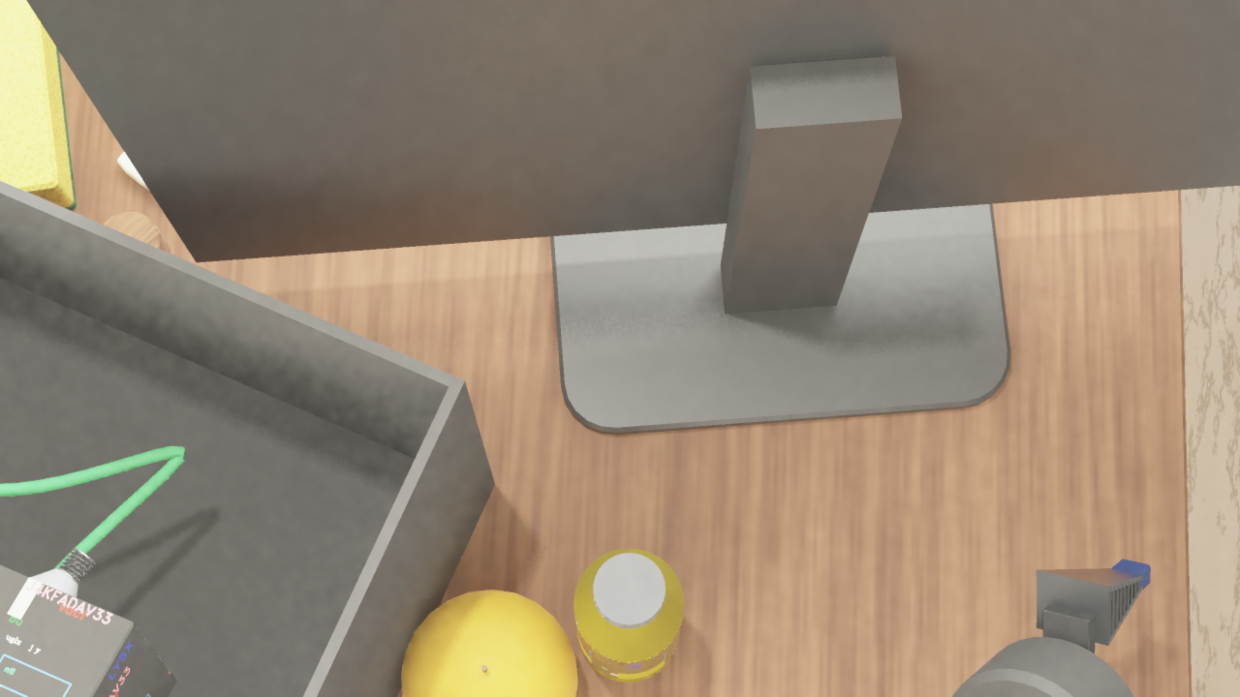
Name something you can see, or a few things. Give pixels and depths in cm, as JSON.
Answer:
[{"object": "monitor", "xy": [676, 149], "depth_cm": 95.5}]

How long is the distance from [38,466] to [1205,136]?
56.8cm

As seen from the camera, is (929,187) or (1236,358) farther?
(1236,358)

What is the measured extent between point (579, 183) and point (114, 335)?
275mm

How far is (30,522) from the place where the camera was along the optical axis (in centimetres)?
110.2

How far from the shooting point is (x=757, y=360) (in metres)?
1.114

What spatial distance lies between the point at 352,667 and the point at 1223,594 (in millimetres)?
597

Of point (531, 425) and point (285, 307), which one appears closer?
point (285, 307)

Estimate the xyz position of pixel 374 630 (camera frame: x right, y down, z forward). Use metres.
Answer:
(-0.100, 0.115, 0.935)

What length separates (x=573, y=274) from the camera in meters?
1.125

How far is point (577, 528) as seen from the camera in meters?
1.104

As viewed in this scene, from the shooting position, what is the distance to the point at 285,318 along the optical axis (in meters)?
0.907

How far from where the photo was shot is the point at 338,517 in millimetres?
1103

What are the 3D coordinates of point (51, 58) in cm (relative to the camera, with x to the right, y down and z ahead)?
(-28.3, -14.5, 114.1)

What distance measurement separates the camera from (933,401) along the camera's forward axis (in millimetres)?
1109

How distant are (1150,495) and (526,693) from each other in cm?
32.3

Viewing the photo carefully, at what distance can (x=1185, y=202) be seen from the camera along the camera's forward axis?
4.711ft

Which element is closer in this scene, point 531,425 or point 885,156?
point 885,156
